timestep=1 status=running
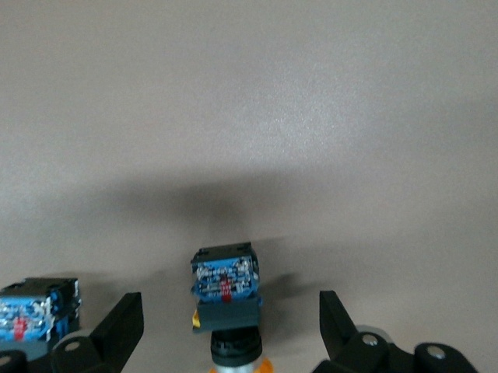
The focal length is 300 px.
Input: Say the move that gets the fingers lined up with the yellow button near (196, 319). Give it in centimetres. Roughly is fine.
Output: 2 cm to the left, 1 cm down
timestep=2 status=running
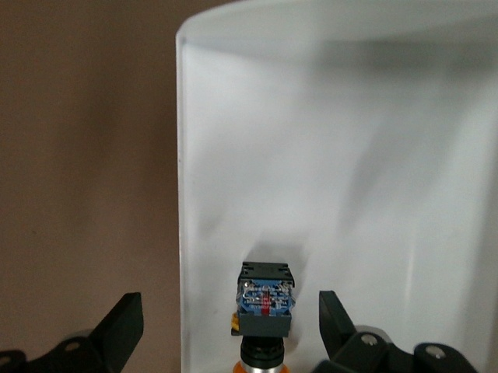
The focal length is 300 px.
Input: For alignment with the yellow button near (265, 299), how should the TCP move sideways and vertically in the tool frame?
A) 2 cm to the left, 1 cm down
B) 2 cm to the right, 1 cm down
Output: B) 2 cm to the right, 1 cm down
